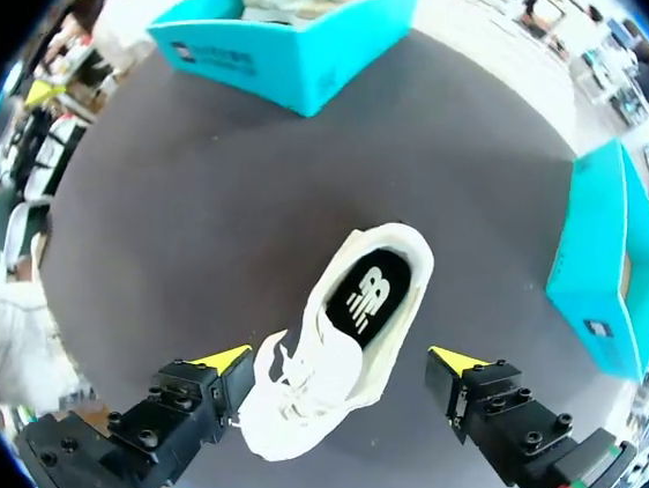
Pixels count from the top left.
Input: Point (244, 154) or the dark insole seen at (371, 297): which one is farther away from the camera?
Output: Point (244, 154)
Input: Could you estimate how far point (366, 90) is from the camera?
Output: 296 millimetres
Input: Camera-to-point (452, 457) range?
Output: 214 millimetres
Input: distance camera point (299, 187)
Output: 280 millimetres
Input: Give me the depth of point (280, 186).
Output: 281 millimetres
